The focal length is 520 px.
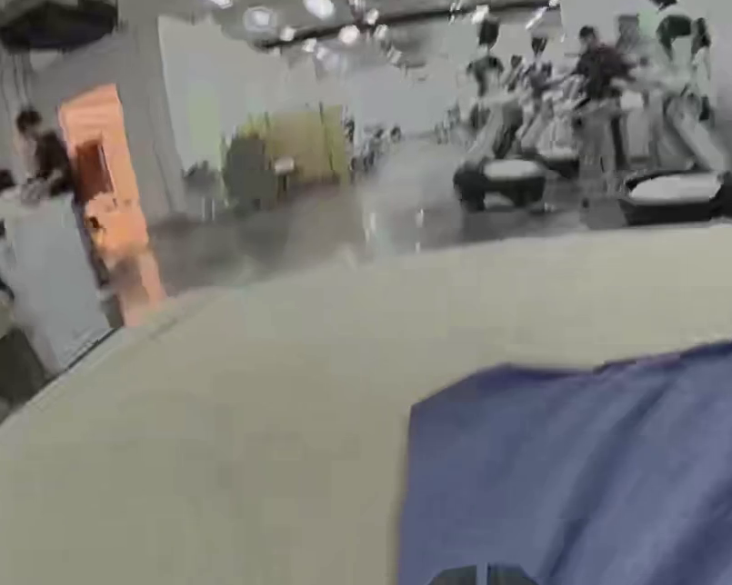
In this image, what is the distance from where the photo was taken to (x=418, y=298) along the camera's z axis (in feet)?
2.944

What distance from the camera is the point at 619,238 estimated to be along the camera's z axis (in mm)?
1062

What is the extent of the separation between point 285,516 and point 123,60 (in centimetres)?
788.3

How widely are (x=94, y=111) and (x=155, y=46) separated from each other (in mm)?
1348

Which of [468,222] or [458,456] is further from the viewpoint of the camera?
[468,222]

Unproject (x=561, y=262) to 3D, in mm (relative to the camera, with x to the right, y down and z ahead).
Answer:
(374, -62, 948)

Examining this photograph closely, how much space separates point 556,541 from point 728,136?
4.346 metres

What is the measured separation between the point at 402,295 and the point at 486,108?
330.1 cm

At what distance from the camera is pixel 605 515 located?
1.045 ft

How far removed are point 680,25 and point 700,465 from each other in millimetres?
2607

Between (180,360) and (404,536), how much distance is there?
2.011 ft

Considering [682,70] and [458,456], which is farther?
[682,70]

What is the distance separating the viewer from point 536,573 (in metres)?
0.286

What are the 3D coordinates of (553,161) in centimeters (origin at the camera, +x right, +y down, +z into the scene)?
(176.2, -131.0, 468.8)

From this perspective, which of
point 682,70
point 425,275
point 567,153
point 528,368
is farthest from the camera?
point 567,153

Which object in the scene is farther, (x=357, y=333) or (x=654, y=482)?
(x=357, y=333)

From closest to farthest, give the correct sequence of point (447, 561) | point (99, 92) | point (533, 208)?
point (447, 561) < point (533, 208) < point (99, 92)

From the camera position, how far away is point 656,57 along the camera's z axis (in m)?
2.316

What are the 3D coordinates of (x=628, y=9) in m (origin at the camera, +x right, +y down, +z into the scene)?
(2.859, -3.437, 4.963)

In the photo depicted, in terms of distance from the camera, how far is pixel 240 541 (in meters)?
0.399

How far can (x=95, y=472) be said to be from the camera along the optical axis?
1.846 feet

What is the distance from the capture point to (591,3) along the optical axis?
509.4cm

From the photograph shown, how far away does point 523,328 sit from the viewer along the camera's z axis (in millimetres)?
689
